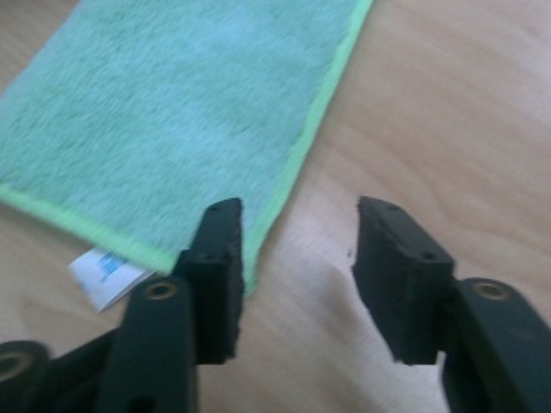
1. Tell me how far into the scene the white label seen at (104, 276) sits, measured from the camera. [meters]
Close to 0.136 meters.
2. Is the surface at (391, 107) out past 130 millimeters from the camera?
yes
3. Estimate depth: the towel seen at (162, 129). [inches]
About 6.4 inches from the camera.
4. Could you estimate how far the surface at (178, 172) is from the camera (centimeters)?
Depth: 15.3 centimeters.
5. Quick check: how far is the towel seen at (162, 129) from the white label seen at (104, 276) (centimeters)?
That's roughly 6.6 centimeters.
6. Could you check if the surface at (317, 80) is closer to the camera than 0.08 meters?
no
